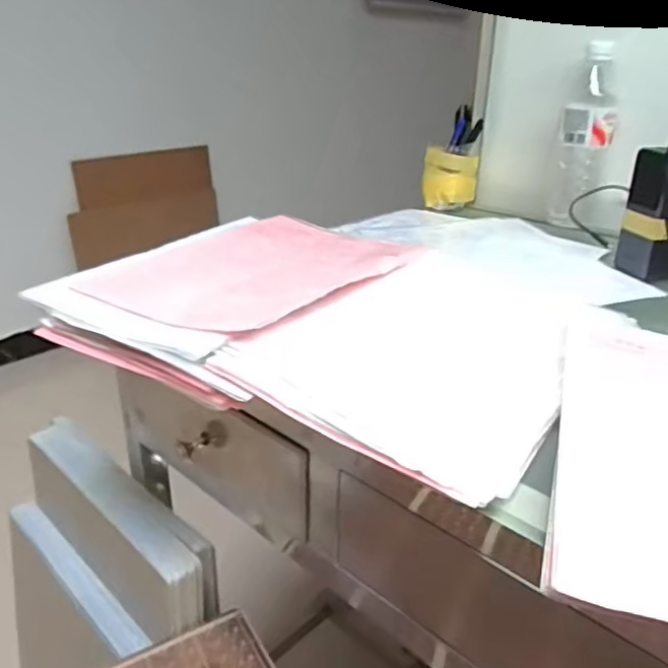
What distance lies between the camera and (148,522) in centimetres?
61.3

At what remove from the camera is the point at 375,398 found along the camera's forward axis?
1.386 ft

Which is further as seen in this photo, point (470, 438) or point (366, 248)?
point (366, 248)

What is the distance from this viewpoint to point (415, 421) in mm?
402

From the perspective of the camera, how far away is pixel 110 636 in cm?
62.3

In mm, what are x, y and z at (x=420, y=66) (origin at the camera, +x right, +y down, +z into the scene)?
(369, -1137, 2648)

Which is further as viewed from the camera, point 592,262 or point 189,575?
point 592,262

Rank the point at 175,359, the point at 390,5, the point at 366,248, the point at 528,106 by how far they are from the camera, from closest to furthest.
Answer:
the point at 175,359 → the point at 366,248 → the point at 528,106 → the point at 390,5

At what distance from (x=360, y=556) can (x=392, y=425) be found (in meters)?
0.360

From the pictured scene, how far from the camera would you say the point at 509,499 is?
33.7 cm

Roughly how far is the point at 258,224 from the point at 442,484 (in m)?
0.467

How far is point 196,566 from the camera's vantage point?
57.8 centimetres

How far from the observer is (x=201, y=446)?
538mm

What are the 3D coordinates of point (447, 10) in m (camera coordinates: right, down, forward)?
(0.459, -1.312, 2.528)

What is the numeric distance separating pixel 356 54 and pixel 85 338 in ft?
8.387

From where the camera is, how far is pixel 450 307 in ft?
1.788

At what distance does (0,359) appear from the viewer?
1.954 metres

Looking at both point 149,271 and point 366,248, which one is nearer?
point 149,271

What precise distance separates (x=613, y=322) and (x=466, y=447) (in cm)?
23.6

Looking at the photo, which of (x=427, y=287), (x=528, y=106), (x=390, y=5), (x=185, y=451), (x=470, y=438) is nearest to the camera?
(x=470, y=438)

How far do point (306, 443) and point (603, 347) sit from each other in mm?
245

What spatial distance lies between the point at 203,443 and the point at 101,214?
1789 mm

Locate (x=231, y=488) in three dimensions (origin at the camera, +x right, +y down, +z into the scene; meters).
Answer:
(-0.086, 0.130, 0.524)
